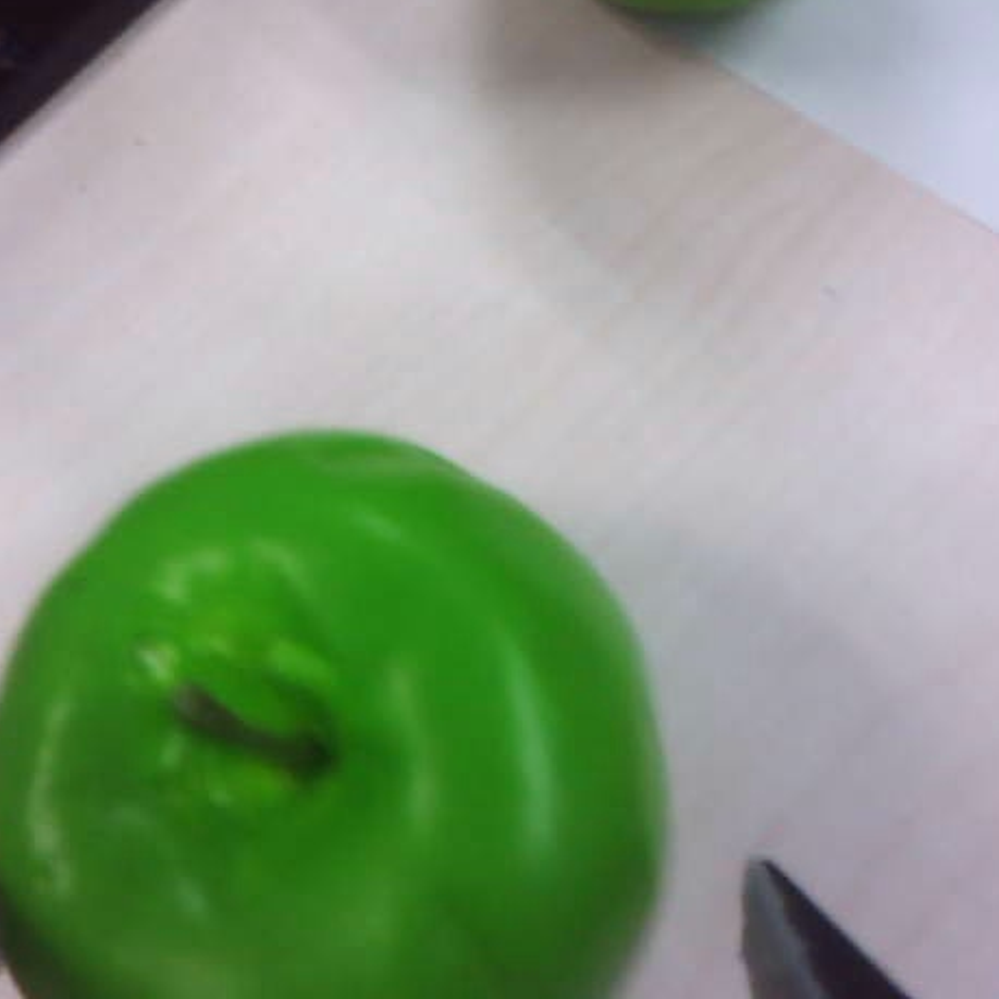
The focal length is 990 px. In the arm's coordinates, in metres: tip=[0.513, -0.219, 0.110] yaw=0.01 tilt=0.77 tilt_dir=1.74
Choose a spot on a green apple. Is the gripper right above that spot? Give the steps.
Green apple: pixel (323, 717)
Spot straight below the gripper: (357, 875)
Error right in the picture ~ -0.004 m
Error up in the picture ~ 0.014 m
Picture right, in the arm's axes = (cos(yaw), sin(yaw)) = (cos(0.01), sin(0.01)) = (1.000, 0.010)
Picture up, in the arm's axes = (-sin(yaw), cos(yaw)) = (-0.010, 1.000)
Move = error right * picture right + error up * picture up = -0.004 * (1.000, 0.010) + 0.014 * (-0.010, 1.000) = (-0.004, 0.014) m
Goal = tip + move = (0.513, -0.219) + (-0.004, 0.014) = (0.509, -0.205) m
Length of the move = sqrt((-0.004)**2 + 0.014**2) = 0.015 m
Lined up (within 0.02 m)? 0.015 < 0.02, so yes
